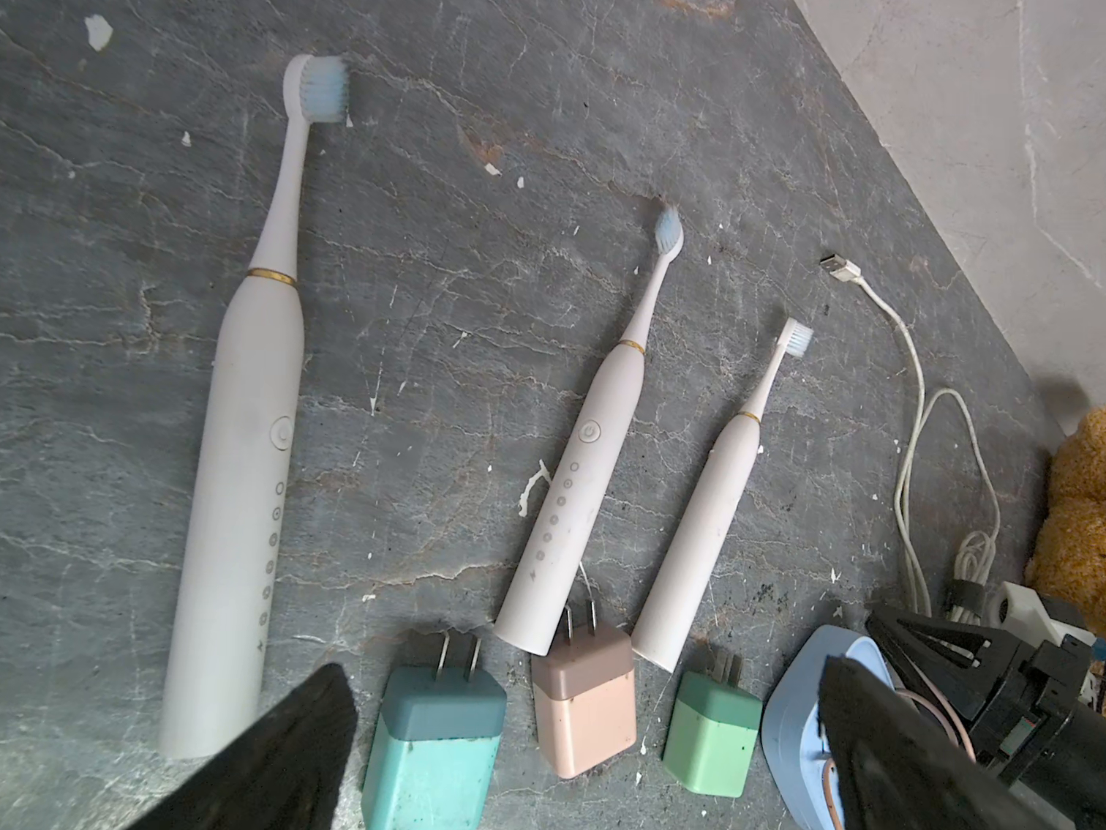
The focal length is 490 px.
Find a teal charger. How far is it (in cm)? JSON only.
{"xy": [442, 711], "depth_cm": 17.5}
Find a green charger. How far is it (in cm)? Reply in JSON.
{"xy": [716, 718], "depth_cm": 24.2}
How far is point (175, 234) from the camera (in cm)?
16.3
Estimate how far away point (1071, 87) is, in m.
0.352
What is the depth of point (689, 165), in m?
0.292
